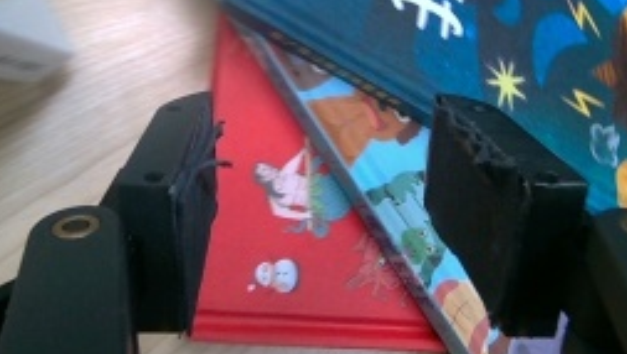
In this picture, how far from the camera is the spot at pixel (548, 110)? 19.7 centimeters
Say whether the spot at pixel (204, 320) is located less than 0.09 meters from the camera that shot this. No
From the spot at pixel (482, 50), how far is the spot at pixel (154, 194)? 14.9 centimeters
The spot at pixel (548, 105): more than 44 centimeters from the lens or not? No
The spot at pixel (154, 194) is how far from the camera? 7.2 centimeters
